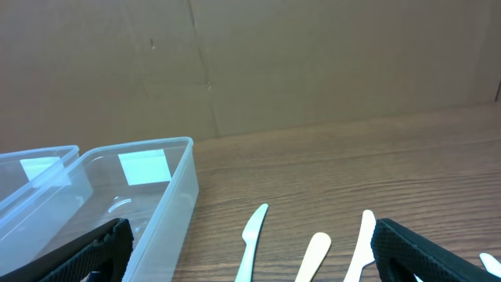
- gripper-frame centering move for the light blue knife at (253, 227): 0.01 m to the right; 0.18 m down
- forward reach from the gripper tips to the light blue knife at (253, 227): 0.20 m
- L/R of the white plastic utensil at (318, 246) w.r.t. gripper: Right
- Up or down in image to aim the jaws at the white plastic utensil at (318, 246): Down
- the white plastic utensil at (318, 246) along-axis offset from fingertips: 0.15 m
